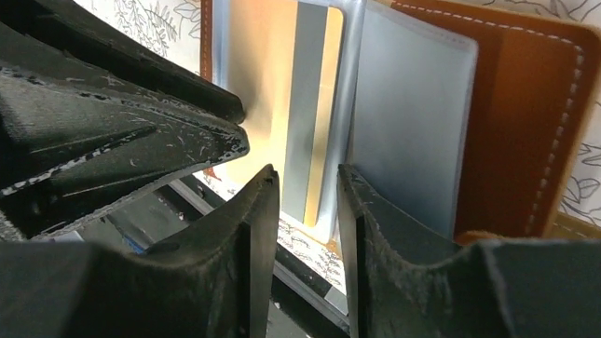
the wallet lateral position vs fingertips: 2 inches to the right.
